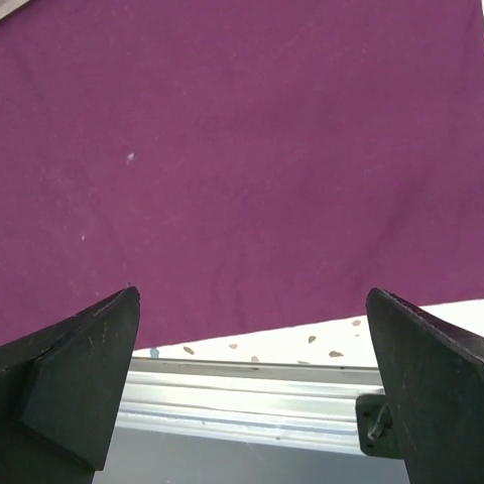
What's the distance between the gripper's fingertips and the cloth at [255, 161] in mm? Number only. 167
